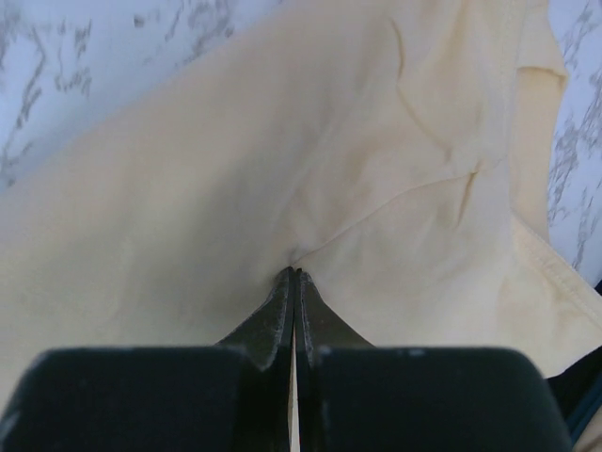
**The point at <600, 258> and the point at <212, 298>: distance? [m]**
0.28 meters.

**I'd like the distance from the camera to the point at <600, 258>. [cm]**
27 centimeters.

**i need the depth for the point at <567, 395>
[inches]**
10 inches.

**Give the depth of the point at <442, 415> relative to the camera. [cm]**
3 centimeters.

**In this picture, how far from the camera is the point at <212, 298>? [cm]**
14 centimeters.

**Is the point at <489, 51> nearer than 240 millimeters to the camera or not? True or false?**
True.

